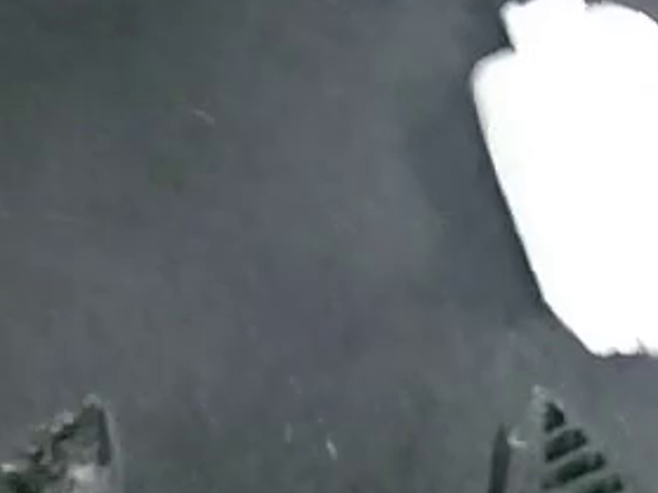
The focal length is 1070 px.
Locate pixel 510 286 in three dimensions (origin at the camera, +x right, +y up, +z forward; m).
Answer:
(0.034, -0.008, 0.208)

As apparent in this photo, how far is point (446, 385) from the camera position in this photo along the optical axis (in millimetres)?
213

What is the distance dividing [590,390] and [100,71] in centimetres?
11.5

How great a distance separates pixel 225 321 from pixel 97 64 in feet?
0.174

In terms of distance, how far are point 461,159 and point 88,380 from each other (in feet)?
0.263

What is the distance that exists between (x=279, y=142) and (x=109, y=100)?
0.100 ft

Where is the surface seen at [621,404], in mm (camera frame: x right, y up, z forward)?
(58, -32, 223)

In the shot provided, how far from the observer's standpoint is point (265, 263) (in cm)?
19.6

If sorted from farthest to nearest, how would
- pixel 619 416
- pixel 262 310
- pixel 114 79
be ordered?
pixel 619 416
pixel 262 310
pixel 114 79

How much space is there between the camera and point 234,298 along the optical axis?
7.79 inches

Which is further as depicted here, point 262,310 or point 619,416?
point 619,416

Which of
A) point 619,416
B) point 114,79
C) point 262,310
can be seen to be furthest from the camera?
point 619,416

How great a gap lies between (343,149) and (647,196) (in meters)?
0.051

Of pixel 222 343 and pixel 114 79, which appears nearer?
pixel 114 79

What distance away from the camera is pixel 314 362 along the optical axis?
20.6cm

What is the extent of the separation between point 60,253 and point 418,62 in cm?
7.1

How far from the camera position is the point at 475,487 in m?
0.224

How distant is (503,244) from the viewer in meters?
0.204

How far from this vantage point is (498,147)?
194 millimetres

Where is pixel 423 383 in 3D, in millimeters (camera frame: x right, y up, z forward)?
(18, -27, 212)

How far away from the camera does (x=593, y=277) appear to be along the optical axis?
7.52 inches

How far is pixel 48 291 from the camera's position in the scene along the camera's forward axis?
0.190 meters
